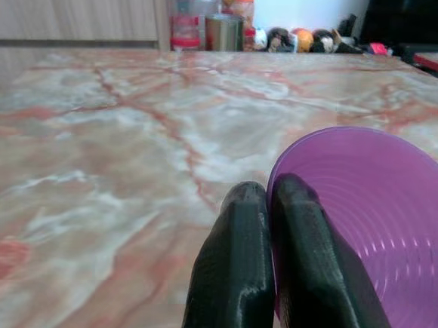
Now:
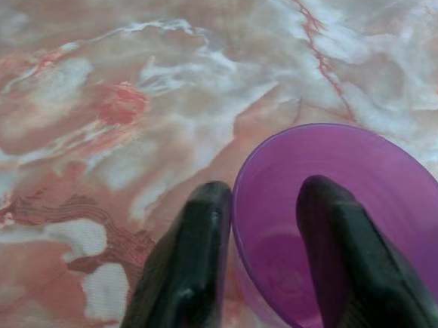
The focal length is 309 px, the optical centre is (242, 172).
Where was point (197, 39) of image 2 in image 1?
[88, 185]
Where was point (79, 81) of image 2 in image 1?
out of view
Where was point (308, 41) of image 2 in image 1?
[189, 171]
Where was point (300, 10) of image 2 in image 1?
[184, 147]
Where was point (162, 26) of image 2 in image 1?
[57, 179]
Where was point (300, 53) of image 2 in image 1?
[181, 183]
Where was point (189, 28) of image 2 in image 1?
[82, 176]
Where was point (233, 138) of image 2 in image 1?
[112, 271]
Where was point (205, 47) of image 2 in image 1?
[95, 191]
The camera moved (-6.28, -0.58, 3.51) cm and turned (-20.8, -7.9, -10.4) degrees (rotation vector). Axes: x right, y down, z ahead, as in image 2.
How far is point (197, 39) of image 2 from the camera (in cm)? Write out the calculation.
Match in image 1: (88, 185)
Lens distortion: small
With the camera's turn undone = (88, 185) rotated by (20.8, 7.9, 10.4) degrees = (140, 47)
Parallax in x = 140 − 197 = -57 px
Pixels from centre = 140 − 242 = -102 px
Depth = (focal length × move right − pixels from centre × move ahead) ÷ parallax = (309 × (-6.28) − (-102) × 3.51) ÷ (-57) = (-1940.52 − (-358.02)) ÷ (-57) = -1582.5 ÷ (-57) = 27.8 cm
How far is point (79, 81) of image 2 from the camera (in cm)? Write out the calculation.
Match in image 1: out of view, so can't triangulate
Depth by eye ≈ 23.6 cm
